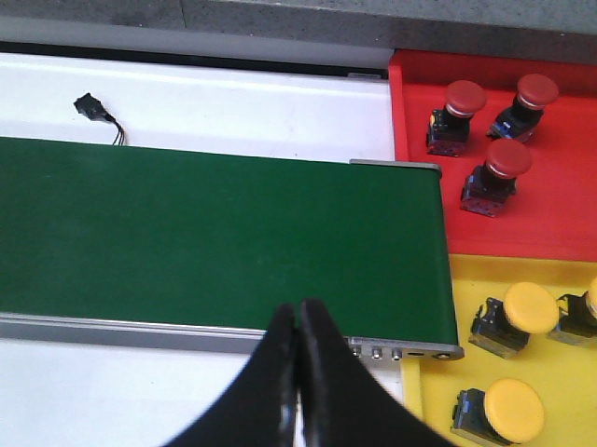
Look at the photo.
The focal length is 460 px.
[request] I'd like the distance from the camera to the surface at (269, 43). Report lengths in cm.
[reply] 50.1 cm
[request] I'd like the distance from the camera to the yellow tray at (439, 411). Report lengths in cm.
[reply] 35.2 cm
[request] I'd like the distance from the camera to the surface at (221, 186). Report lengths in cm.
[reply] 37.5 cm
